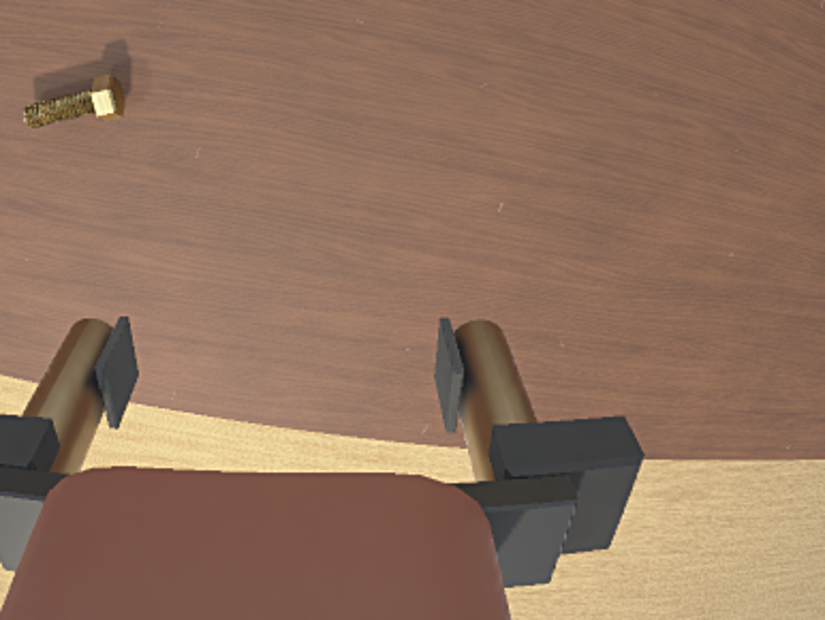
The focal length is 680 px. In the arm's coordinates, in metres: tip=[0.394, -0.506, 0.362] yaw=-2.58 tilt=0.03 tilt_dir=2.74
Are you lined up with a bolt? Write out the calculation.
Bolt: pixel (80, 103)
Going straight down, the gripper lands at: (307, 54)
Gap right in the image ≈ -0.141 m
Gap up in the image ≈ -0.023 m
Image right, in the arm's axes = (cos(yaw), sin(yaw)) = (cos(-2.58), sin(-2.58)) = (-0.846, -0.533)
Image up, in the arm's axes = (-sin(yaw), cos(yaw)) = (0.533, -0.846)
Move = gap right * image right + gap up * image up = -0.141 * (-0.846, -0.533) + (-0.023) * (0.533, -0.846) = (0.107, 0.095) m
New position = tip + move = (0.394, -0.506) + (0.107, 0.095) = (0.501, -0.411) m
Length of the move = sqrt(0.107^2 + 0.095^2) = 0.143 m
Lined up (within 0.02 m)? 0.143 >= 0.02, so no
